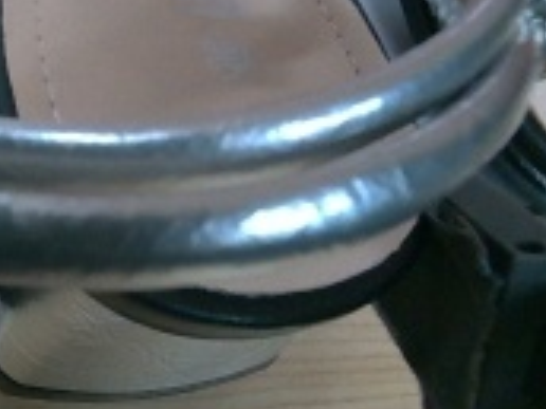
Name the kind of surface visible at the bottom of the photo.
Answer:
light wood with visible grain
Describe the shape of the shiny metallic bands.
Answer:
rounded, tube-like and gently curved
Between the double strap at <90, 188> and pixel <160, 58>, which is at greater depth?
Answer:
Pixel <160, 58>
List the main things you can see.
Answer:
shiny straps, tan insole, pale heel, dark gripper part, wood surface
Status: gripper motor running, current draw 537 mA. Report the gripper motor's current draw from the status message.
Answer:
The gripper motor's current draw is 537 mA.
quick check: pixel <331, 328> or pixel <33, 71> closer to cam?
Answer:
Pixel <33, 71>
